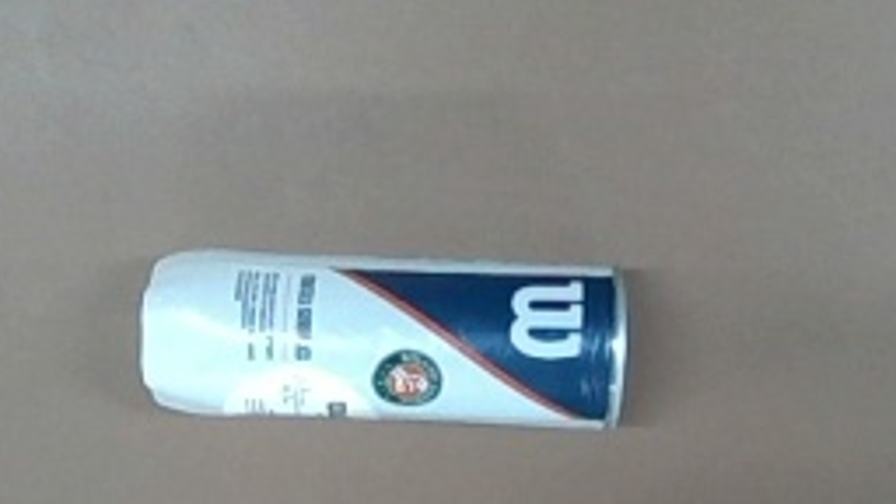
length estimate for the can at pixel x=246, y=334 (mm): 211
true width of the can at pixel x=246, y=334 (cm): 7
